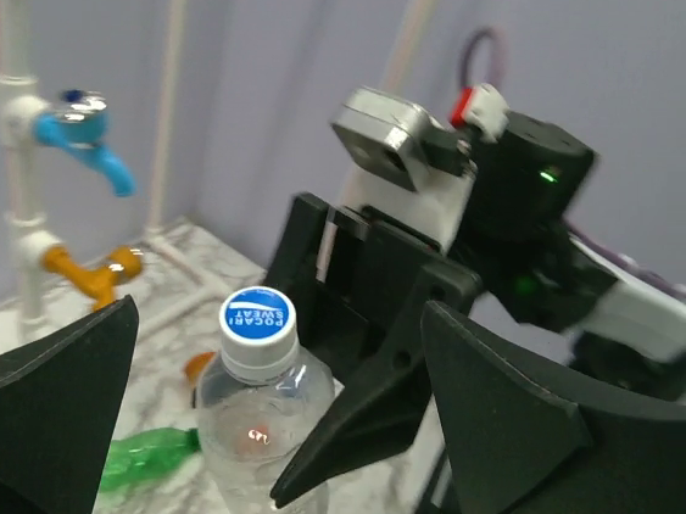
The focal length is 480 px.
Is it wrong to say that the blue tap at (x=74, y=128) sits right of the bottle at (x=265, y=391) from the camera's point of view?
Yes.
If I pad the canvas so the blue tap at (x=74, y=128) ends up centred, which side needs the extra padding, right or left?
Left.
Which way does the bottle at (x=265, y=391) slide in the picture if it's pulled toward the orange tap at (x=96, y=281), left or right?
Left.
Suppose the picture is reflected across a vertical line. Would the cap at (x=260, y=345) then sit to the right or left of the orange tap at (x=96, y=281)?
Left.
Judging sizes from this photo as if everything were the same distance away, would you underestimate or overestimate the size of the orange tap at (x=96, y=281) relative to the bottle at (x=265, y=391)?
Underestimate.
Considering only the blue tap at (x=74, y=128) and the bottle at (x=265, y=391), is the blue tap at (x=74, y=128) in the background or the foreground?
The background.
